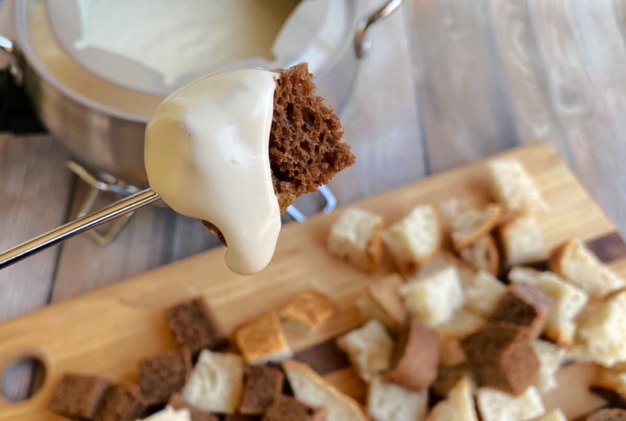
Question: Which is the more distant of the rye bread cube located at 502,358 and point 370,146?
Answer: Point 370,146

Question: What's the spatial distance between the white bread cube located at 561,302 and the rye bread cube located at 502,358?
Answer: 3.0 centimeters

Question: Estimate the real-world distance between point 498,68 and point 231,360.
Answer: 16.1 centimeters

Question: Could you estimate how far the white bread cube located at 561,302 is from the camera?
Answer: 22.9 centimeters

Question: How far is point 67,320 away from point 370,146?
Answer: 12.3 centimeters

Question: Work out how far point 67,320 is from the camera's viewpoint.
Answer: 23.2 centimeters

